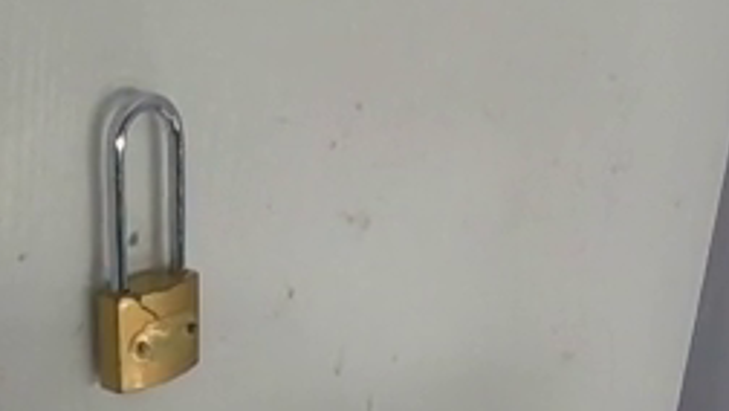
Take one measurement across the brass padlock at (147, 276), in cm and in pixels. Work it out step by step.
True size ≈ 7.4 cm
Edges: (147, 94), (147, 389)
Apparent size = 389 - 94 = 295 px
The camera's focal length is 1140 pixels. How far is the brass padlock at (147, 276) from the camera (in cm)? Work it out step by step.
Depth = focal length × true size / apparent size = 1140 × 7.4 / 295 = 28.6 cm
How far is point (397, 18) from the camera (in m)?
0.365
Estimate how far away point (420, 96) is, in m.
0.388
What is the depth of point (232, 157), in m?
0.314
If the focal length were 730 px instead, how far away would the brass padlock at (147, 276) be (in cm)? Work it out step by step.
Depth = focal length × true size / apparent size = 730 × 7.4 / 295 = 18.3 cm
